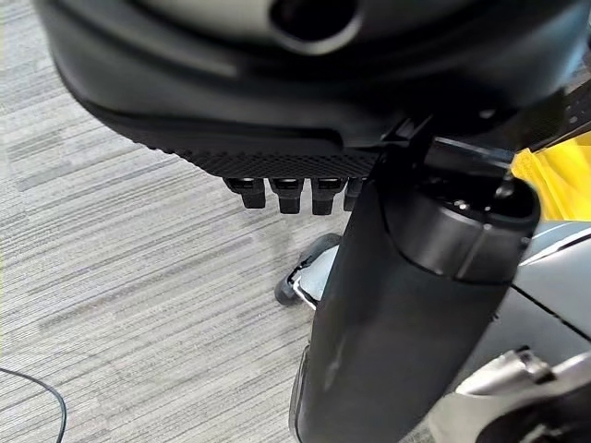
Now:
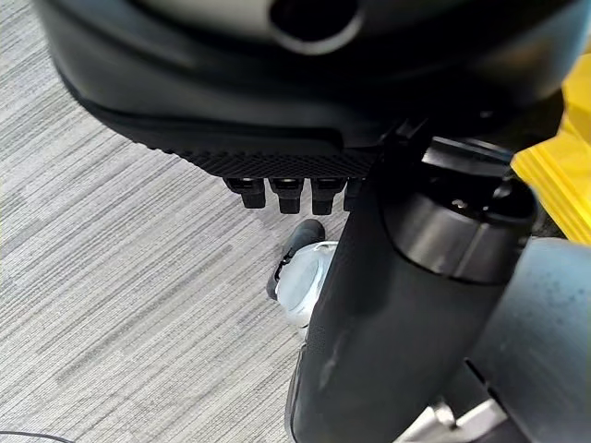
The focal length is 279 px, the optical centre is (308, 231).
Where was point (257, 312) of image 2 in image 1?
[259, 310]
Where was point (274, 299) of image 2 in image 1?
[281, 301]
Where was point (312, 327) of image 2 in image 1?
on the gripper
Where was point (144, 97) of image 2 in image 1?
on the gripper
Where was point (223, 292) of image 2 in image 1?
[232, 281]
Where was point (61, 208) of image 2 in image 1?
[97, 157]
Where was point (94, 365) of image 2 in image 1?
[82, 321]
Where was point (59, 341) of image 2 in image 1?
[54, 288]
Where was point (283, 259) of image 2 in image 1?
[299, 265]
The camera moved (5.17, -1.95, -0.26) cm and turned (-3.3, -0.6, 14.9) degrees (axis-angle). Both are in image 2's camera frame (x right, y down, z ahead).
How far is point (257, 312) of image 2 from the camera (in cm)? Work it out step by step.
Same point in image 1: (259, 310)
Lens distortion: small
With the camera's turn undone = (259, 310) rotated by (3.3, 0.6, -14.9) degrees = (282, 302)
Shift in x = 282 - 257 = 25 px
Pixels from centre = 282 - 308 = -26 px
Depth = (focal length × move right - pixels from centre × move ahead) / shift = (279 × 5.17 - (-26) × (-0.26)) / 25 = (1442.43 - 6.76) / 25 = 1435.67 / 25 = 57.4 cm
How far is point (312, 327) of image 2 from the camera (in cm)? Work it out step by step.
Same point in image 1: it moves with the camera, so can't triangulate
Depth by eye ≈ 7.9 cm
